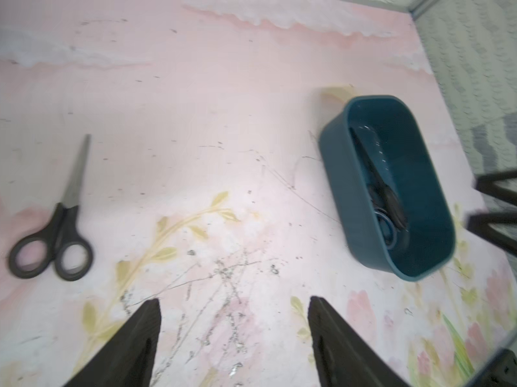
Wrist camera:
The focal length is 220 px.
gripper lateral delta to the teal storage box at pixel 381,121	25.8 centimetres to the right
Own-frame vertical TCP shift toward the teal storage box at pixel 381,121	up
the teal storage box at pixel 381,121 forward distance from tips along the tool axis	32.6 centimetres
